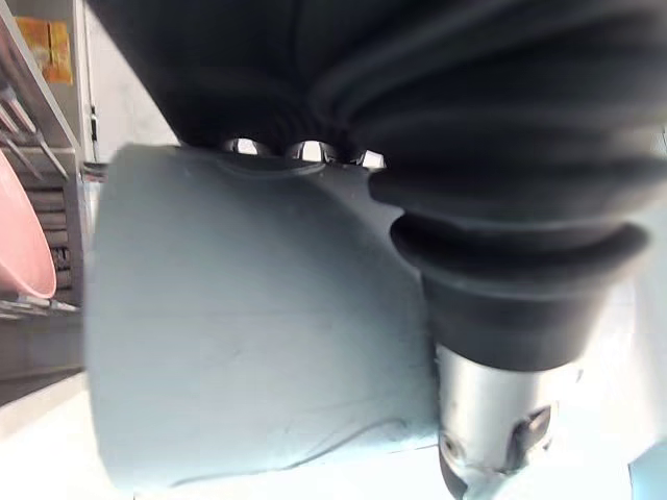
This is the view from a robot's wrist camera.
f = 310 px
point [99, 335] camera range (mm): 64
point [414, 97] depth (mm): 53
point [244, 283] depth (mm): 72
point [96, 393] depth value (mm): 62
sensor-to-point [396, 286] distance (mm): 81
point [154, 413] depth from viewpoint (mm): 65
point [141, 296] range from camera (mm): 68
true distance point [244, 283] to point [154, 413] (mm): 32
